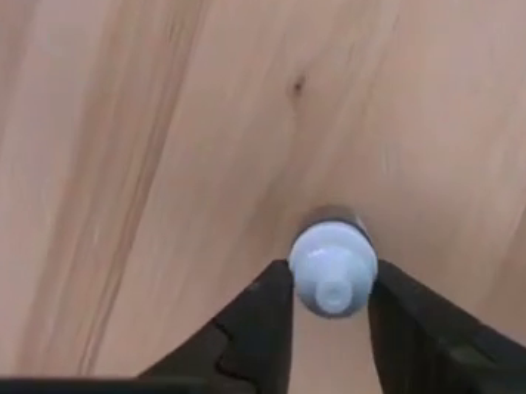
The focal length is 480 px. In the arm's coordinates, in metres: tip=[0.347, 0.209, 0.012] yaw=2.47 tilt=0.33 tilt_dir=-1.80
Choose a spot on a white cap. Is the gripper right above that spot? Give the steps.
White cap: at (334, 261)
Where the gripper would land: (327, 299)
Offset right in the image ~ 0.001 m
Offset up in the image ~ 0.011 m
Image right, in the arm's axes = (cos(yaw), sin(yaw)) = (cos(2.47), sin(2.47)) = (-0.783, 0.622)
Image up, in the arm's axes = (-sin(yaw), cos(yaw)) = (-0.622, -0.783)
Move = offset right * image right + offset up * image up = 0.001 * (-0.783, 0.622) + 0.011 * (-0.622, -0.783) = (-0.008, -0.008) m
Target = tip + move = (0.347, 0.209) + (-0.008, -0.008) = (0.339, 0.201) m
Length of the move = sqrt((-0.008)**2 + (-0.008)**2) = 0.011 m
Lined up (within 0.02 m)? 0.011 < 0.02, so yes
